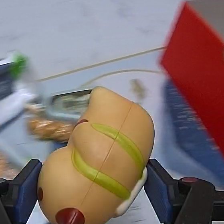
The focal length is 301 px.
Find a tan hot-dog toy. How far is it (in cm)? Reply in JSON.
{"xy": [98, 162], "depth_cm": 12.4}
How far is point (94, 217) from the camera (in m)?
0.122
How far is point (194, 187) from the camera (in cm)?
9.7
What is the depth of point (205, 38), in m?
0.324
